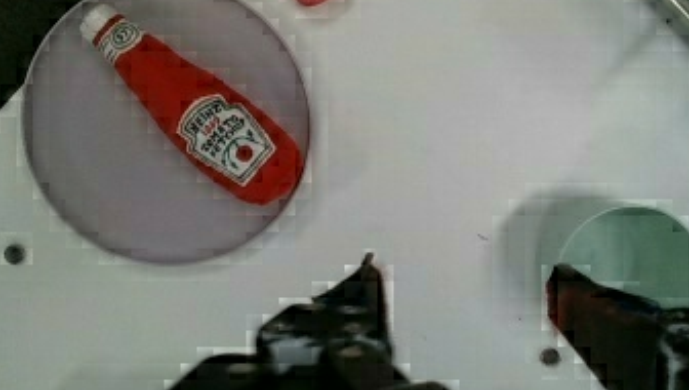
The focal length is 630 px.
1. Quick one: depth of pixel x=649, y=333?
Pixel x=649, y=333 sits about 13.2 centimeters away.
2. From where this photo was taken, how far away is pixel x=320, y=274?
Close to 58.3 centimeters.
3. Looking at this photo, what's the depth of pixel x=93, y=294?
Depth: 57.7 centimeters.
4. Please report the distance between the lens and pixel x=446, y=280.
58.5 centimeters or so.
